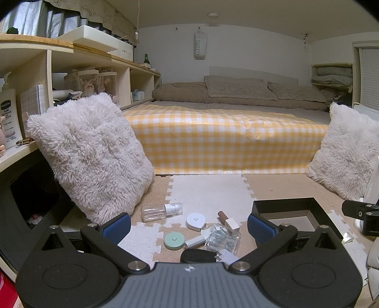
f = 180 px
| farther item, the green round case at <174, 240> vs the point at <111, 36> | The point at <111, 36>. |
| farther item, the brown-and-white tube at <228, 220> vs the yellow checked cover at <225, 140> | The yellow checked cover. |
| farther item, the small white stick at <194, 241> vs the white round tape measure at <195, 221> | The white round tape measure. |
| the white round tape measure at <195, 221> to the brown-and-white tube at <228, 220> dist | 8.3 cm. |
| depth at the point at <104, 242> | 7.5 cm. |
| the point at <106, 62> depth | 65.0 cm. |
